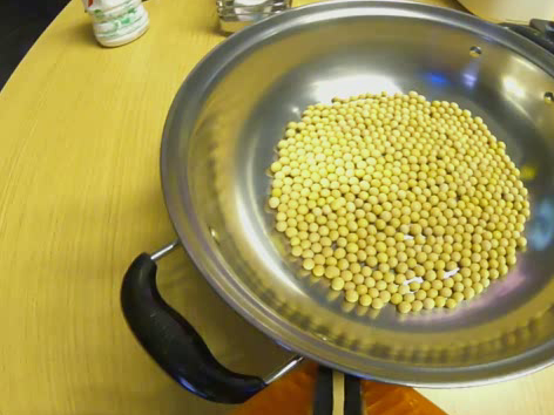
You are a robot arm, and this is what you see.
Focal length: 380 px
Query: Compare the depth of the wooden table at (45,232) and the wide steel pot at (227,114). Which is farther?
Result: wooden table
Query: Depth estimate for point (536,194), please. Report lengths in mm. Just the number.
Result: 205
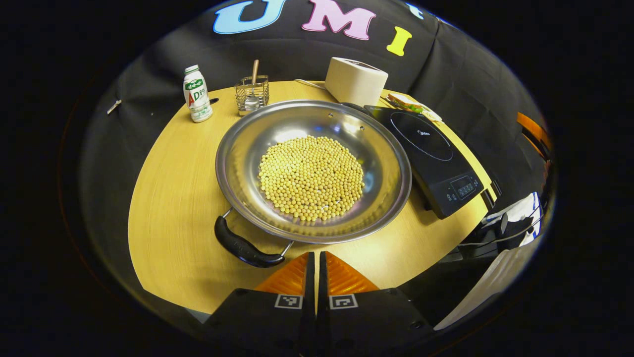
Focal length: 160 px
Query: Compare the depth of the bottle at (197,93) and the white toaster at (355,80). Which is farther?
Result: white toaster
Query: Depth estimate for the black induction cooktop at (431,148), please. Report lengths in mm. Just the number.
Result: 294
